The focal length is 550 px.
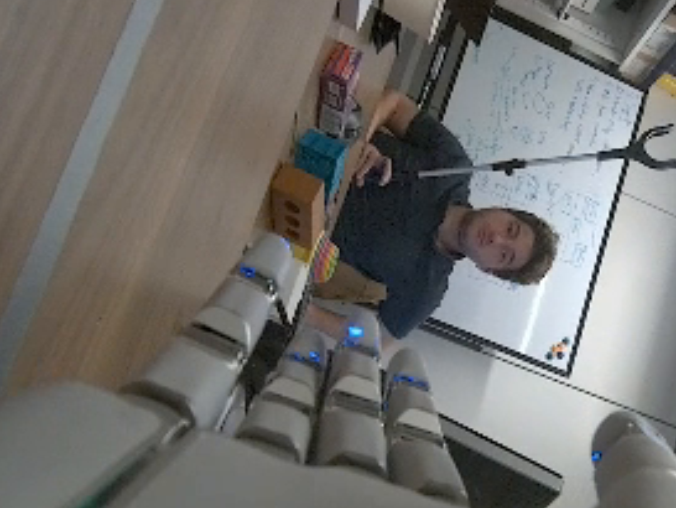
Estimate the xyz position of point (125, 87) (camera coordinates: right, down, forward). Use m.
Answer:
(-0.088, -0.064, 0.281)

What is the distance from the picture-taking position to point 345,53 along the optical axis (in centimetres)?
78.5

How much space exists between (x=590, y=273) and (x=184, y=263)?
192.6 centimetres

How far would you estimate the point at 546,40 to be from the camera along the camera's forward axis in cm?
222.3

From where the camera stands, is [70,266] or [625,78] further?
[625,78]

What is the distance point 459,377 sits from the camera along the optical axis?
2.154 m

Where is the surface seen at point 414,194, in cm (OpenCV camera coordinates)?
(21.7, -14.3, 149.8)

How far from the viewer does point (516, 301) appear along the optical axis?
199.0 cm

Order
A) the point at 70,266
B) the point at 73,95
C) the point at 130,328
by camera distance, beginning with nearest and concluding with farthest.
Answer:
the point at 73,95 < the point at 70,266 < the point at 130,328

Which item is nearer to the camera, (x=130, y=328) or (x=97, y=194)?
(x=97, y=194)

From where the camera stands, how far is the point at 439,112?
84.33 inches

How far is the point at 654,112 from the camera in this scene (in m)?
2.350

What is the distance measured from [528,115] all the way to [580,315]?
761 millimetres

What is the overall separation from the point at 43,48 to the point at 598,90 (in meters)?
2.325

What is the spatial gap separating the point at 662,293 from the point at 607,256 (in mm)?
293

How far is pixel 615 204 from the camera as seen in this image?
205.7cm

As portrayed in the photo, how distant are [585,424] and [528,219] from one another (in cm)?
114.2

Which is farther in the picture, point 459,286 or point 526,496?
point 459,286

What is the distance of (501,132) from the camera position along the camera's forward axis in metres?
2.131

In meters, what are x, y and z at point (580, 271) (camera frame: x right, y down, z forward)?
(0.948, 0.055, 2.005)

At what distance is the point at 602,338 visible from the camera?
7.046 feet

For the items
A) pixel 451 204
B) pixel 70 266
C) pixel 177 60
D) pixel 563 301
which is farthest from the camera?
pixel 563 301

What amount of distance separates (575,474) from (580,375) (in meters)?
0.386
